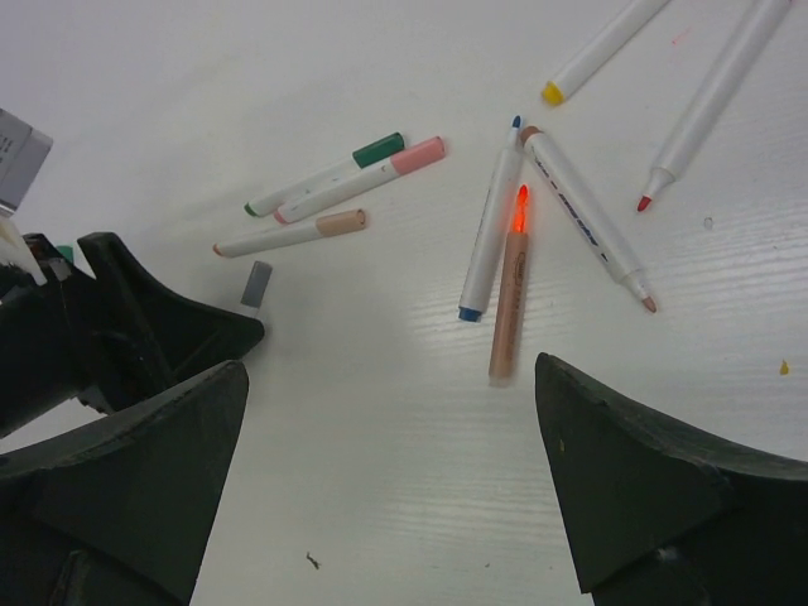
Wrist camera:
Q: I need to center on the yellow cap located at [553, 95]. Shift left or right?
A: right
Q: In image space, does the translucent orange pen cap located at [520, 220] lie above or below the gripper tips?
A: above
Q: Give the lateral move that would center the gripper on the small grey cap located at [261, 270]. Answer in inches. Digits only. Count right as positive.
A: -3.6
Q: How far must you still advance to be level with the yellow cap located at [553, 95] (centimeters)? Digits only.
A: 16.5
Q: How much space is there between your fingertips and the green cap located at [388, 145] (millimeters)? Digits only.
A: 185
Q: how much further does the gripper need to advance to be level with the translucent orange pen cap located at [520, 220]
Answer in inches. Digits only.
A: 4.7
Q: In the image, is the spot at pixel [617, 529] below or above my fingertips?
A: below
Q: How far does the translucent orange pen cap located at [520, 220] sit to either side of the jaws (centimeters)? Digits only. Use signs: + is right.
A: +6.5
